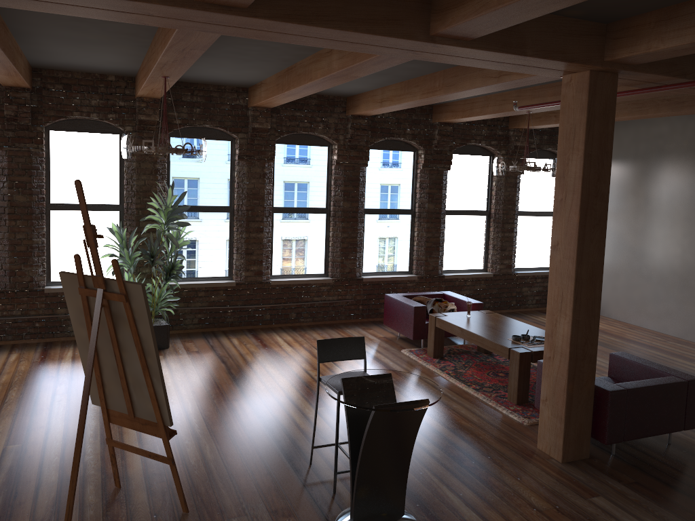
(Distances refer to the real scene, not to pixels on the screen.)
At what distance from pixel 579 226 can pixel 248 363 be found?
4135 mm

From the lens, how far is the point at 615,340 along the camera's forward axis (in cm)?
872

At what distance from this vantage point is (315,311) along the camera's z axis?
903cm

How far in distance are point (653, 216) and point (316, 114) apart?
551 centimetres

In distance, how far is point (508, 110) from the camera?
7.71 metres

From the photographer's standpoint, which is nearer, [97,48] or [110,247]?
[97,48]

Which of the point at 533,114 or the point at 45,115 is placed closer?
the point at 45,115

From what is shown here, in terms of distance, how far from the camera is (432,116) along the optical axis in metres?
9.42

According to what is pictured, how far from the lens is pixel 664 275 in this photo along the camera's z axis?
927 centimetres

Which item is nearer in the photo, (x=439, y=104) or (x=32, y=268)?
(x=32, y=268)

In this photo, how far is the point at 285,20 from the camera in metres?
3.46

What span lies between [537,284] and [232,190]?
18.4 feet

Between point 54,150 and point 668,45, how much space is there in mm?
6896

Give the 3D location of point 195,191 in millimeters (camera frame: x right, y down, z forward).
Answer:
(-2116, -571, 8350)

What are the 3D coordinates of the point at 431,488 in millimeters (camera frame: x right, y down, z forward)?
(609, 1842, 4336)

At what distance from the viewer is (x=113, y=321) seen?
3.62 metres

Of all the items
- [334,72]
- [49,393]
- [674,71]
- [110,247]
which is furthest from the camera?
[110,247]

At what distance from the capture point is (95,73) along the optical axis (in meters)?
7.50

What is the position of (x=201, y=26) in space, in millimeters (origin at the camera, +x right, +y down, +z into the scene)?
(-876, -1244, 3619)

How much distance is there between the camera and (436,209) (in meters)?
9.65

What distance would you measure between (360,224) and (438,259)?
1496mm

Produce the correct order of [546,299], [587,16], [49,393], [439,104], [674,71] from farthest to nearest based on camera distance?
[546,299], [439,104], [49,393], [674,71], [587,16]

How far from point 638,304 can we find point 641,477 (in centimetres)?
571
